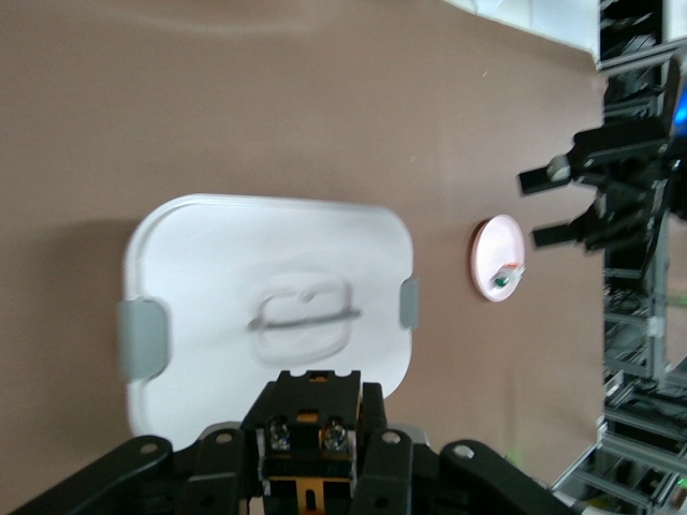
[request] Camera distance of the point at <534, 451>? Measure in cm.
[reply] The depth is 108 cm.
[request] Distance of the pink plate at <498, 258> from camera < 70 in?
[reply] Yes.
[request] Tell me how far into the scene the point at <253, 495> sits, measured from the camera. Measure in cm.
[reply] That's 12 cm.
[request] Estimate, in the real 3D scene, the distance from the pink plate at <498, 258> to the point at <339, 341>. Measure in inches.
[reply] ~22 in
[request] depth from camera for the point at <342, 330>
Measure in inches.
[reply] Around 18 in.
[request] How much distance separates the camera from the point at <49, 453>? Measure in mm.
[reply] Somewhere near 426 mm.
